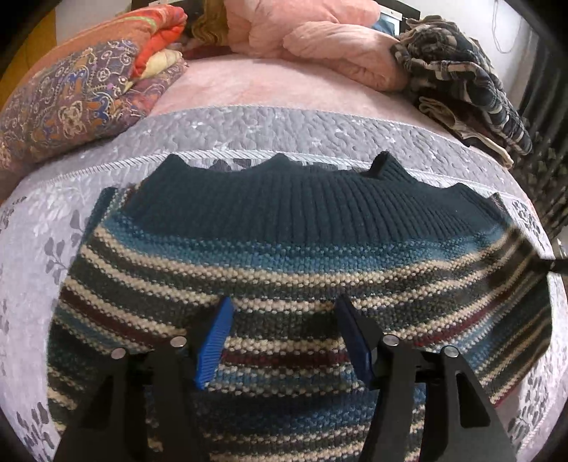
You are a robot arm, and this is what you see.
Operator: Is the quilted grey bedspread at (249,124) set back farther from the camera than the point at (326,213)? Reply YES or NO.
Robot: YES
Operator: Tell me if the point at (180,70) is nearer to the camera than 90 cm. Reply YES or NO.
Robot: YES
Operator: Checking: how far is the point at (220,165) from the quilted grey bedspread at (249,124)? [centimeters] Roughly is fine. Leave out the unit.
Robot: 10
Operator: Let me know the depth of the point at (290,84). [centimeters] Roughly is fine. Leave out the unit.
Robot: 41
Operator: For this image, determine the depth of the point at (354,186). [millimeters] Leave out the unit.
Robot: 176
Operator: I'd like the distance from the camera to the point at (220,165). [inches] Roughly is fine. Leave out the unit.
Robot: 9
